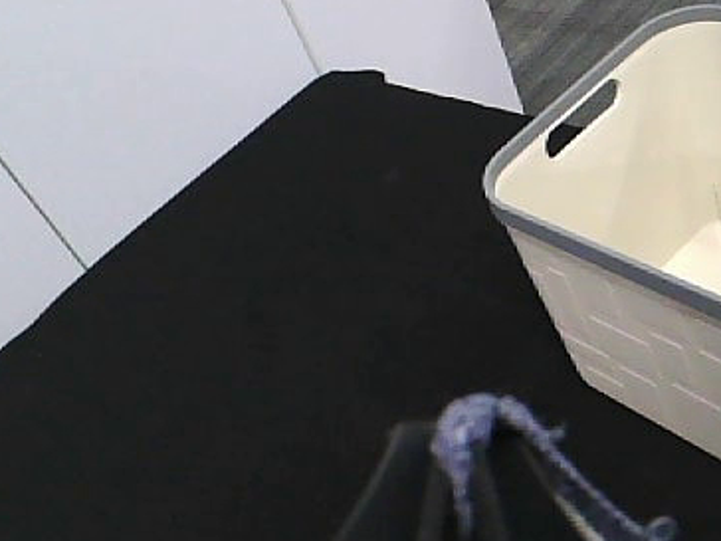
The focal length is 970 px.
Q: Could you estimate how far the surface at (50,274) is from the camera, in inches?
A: Roughly 37.9 in.
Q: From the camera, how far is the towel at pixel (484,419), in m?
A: Roughly 0.117 m.
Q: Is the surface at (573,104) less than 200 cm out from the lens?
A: Yes.
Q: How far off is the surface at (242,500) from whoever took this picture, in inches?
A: Roughly 28.3 in.
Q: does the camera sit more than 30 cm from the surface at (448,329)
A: Yes.
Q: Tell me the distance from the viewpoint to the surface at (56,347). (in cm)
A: Roughly 93.9 cm.
